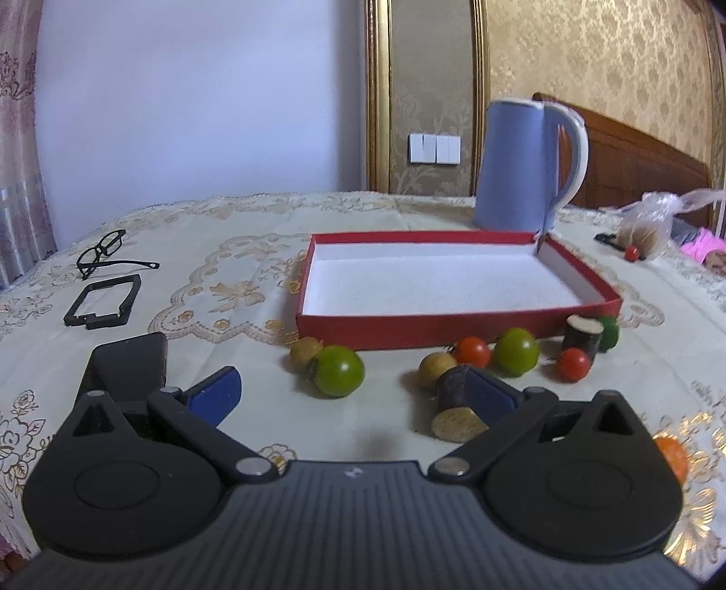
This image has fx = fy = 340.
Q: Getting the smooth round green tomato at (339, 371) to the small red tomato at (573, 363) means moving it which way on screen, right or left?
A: right
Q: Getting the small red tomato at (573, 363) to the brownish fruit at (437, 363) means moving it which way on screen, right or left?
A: left
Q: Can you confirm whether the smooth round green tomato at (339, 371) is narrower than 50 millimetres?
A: yes
